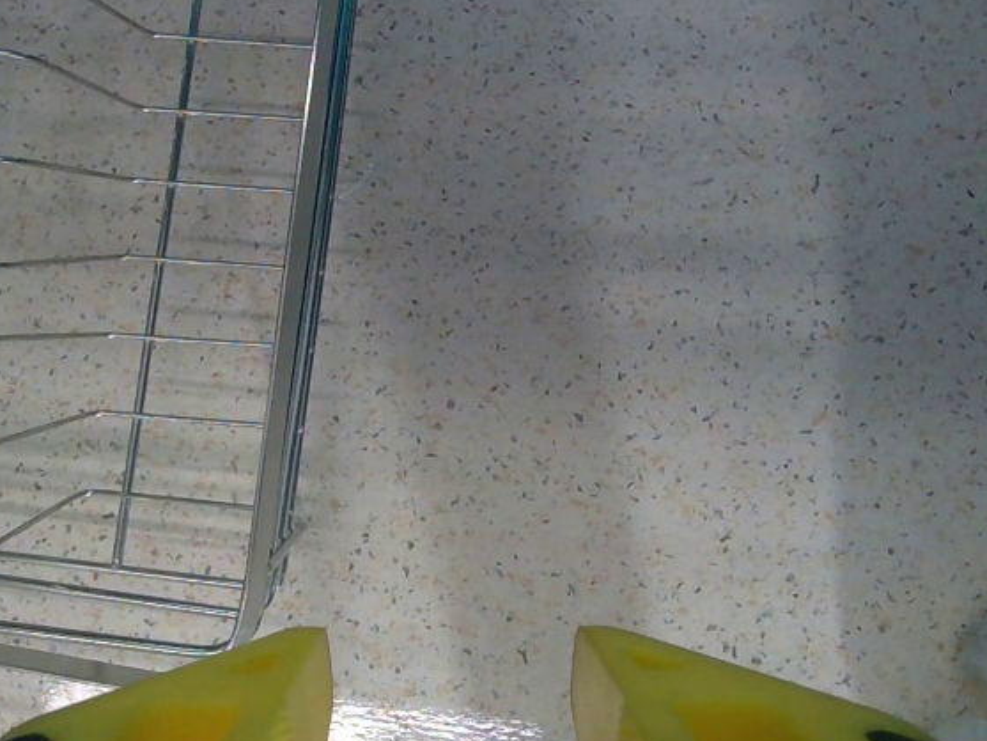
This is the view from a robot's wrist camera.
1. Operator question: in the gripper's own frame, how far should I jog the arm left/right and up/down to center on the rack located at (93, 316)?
150mm to the left, 24mm down.
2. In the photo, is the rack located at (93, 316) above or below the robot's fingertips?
Above.
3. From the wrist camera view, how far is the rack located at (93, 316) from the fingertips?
~260mm.
